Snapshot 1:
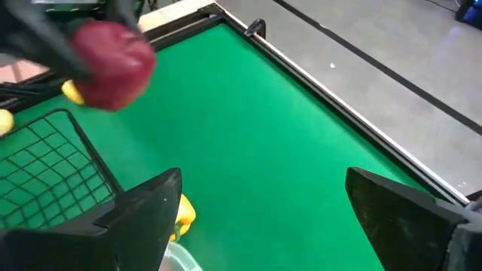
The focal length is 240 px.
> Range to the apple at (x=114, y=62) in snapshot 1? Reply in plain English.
Around 185 mm.
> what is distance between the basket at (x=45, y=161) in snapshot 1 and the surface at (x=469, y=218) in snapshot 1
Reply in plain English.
Straight line: 601 mm.
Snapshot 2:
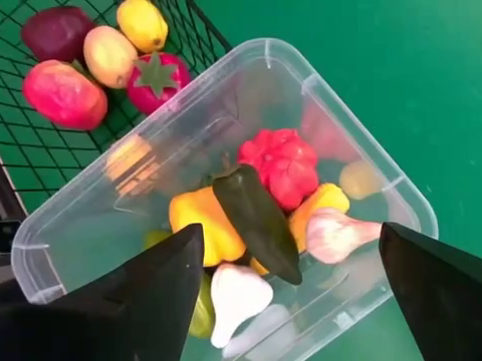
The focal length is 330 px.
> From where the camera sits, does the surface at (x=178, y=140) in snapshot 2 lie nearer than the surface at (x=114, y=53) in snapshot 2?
Yes
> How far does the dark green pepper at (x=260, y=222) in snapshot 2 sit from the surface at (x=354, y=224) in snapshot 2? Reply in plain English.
Somewhere around 76 mm.
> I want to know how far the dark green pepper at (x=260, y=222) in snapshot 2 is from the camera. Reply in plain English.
It's roughly 244 mm from the lens.
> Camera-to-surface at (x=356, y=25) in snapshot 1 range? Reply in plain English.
Maybe 2128 mm.
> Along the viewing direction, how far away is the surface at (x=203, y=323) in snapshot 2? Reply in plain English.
I'd estimate 284 mm.
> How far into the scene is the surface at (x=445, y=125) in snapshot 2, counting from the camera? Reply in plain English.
Around 322 mm.
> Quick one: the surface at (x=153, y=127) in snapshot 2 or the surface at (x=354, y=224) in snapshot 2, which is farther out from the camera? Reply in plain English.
The farther one is the surface at (x=354, y=224) in snapshot 2.
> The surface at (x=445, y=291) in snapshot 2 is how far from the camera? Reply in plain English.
Roughly 71 mm.
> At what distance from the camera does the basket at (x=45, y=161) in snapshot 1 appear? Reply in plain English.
The camera is 467 mm from the basket at (x=45, y=161) in snapshot 1.
